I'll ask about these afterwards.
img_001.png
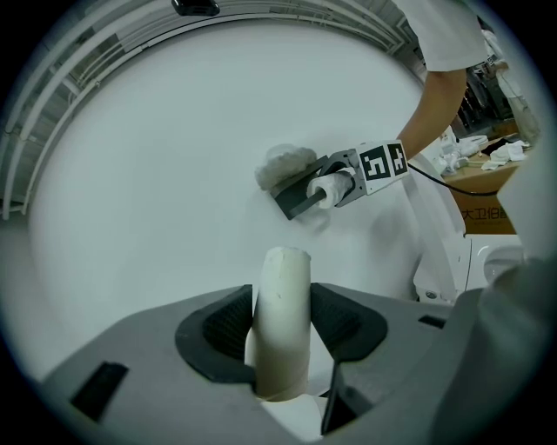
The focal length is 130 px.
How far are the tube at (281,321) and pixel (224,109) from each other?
558 mm.
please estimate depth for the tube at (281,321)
74 mm.
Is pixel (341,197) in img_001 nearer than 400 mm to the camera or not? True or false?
True.
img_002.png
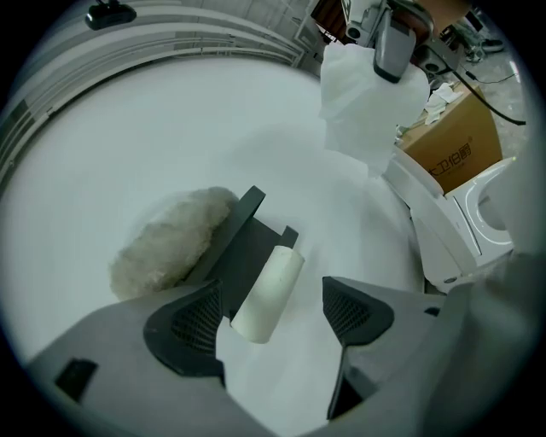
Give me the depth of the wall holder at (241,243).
217 mm.
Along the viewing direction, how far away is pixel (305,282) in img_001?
92 mm.
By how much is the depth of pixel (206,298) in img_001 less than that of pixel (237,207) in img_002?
81 mm.
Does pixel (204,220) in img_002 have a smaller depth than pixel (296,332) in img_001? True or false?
False.
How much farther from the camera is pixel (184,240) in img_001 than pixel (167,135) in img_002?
91 mm.
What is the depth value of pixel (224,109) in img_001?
349 mm.
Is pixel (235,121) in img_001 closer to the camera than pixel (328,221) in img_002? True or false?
False.
